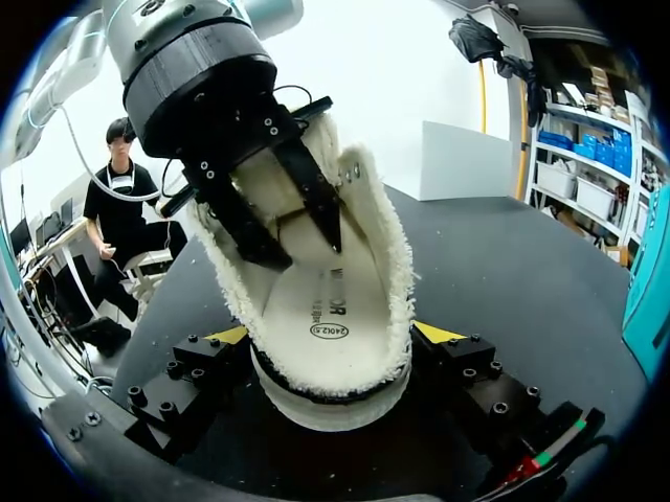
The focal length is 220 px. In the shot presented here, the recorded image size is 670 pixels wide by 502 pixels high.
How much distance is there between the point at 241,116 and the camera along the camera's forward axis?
100 mm

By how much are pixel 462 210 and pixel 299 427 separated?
355 mm

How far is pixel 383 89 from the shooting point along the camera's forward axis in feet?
3.616

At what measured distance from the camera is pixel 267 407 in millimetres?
85

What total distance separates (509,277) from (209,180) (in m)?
0.252

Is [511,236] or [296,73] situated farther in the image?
[296,73]

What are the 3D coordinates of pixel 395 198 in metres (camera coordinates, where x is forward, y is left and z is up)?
(0.373, -0.102, 0.089)

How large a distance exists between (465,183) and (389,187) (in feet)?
0.520

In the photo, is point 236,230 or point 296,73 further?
point 296,73

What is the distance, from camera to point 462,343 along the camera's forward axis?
0.241 ft

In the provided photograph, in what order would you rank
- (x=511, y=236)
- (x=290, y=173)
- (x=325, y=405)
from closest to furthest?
(x=325, y=405)
(x=290, y=173)
(x=511, y=236)

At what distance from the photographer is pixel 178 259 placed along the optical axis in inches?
8.53

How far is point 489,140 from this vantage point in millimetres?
334

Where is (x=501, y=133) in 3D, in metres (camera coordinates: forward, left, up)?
(1.419, -1.541, 1.077)

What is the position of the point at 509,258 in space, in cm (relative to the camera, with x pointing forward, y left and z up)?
(18.7, -18.8, -1.1)

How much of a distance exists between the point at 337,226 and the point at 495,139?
441mm

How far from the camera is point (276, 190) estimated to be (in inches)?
5.71

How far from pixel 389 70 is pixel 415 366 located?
1527 mm

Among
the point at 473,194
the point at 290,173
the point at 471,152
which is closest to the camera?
the point at 290,173

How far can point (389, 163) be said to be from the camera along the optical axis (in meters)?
0.434

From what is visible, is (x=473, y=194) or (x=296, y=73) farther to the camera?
(x=296, y=73)

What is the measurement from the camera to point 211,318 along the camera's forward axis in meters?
0.138

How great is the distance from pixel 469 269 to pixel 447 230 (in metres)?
0.087
